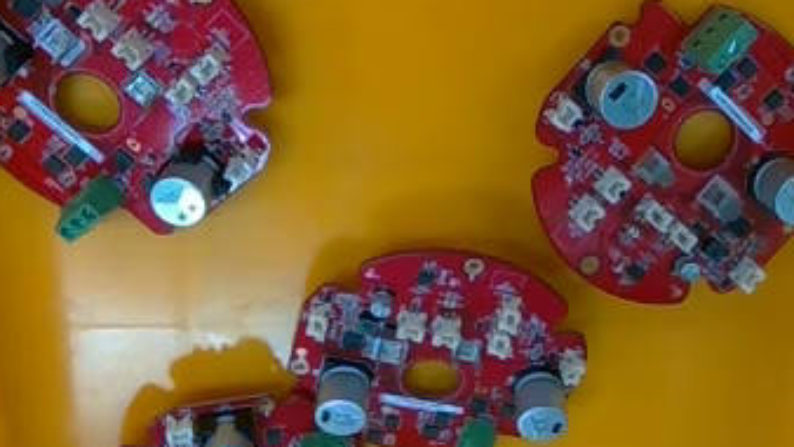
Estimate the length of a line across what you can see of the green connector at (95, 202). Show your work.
Real span ≈ 2.1 cm
Edges: (62, 236), (117, 181)
Span in the image = √((117 − 62)² + (236 − 181)²) = 78 px
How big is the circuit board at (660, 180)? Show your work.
Real span ≈ 9.0 cm
Edges: (580, 274), (781, 41)
Span in the image = √((781 − 580)² + (274 − 41)²) = 308 px
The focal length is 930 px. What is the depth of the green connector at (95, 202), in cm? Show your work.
Distance = focal length × real span ÷ span in the image = 930 × 2.1 ÷ 78 = 25.0 cm
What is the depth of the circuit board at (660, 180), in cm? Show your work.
Distance = focal length × real span ÷ span in the image = 930 × 9.0 ÷ 308 = 27.2 cm
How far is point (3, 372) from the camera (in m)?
0.298
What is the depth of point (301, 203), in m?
0.278
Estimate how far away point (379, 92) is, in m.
0.266
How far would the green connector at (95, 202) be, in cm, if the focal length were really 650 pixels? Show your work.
Distance = focal length × real span ÷ span in the image = 650 × 2.1 ÷ 78 = 17.5 cm
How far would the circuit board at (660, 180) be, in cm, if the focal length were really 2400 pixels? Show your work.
Distance = focal length × real span ÷ span in the image = 2400 × 9.0 ÷ 308 = 70.1 cm
